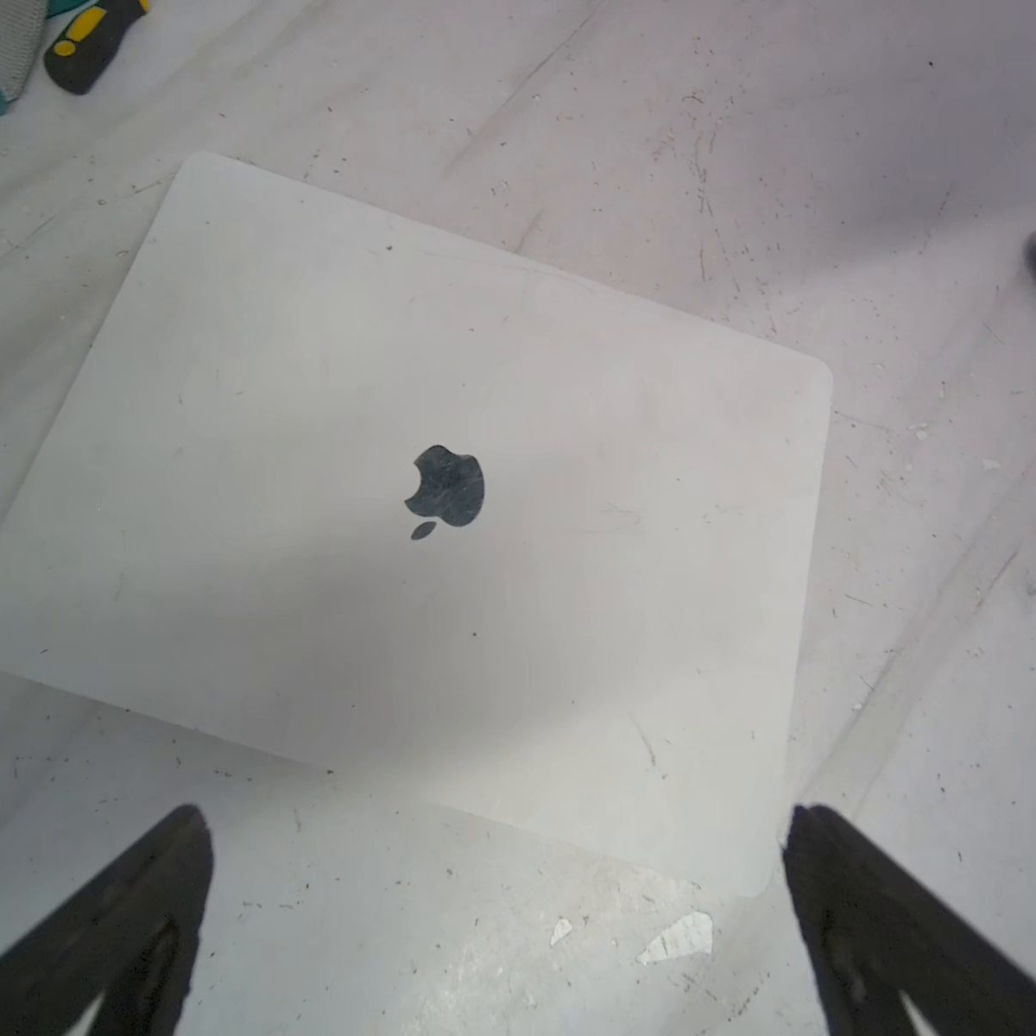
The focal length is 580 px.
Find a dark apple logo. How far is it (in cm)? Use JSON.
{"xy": [451, 472], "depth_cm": 23.4}
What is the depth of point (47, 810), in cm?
20.3
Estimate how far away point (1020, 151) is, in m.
0.330
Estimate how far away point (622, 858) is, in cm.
20.8
